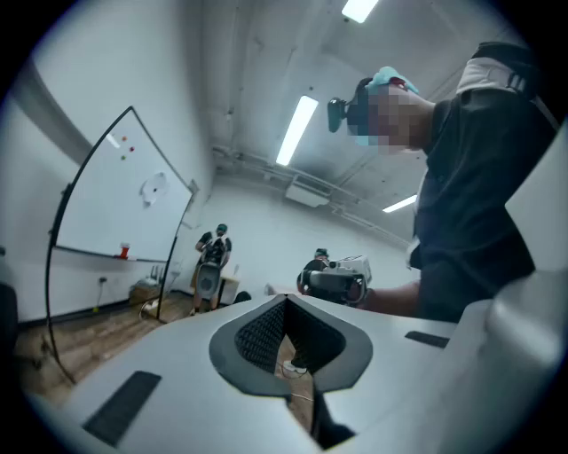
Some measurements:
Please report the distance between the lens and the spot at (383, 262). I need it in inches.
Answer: Approx. 160.2 inches
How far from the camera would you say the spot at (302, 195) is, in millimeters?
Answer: Approx. 3141 millimeters
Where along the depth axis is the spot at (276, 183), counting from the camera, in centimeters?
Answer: Approx. 349.6 centimeters
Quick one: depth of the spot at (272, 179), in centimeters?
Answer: Approx. 345.6 centimeters
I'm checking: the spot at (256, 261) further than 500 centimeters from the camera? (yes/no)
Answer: No
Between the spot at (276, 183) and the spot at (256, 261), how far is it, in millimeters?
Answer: Approx. 2077 millimeters
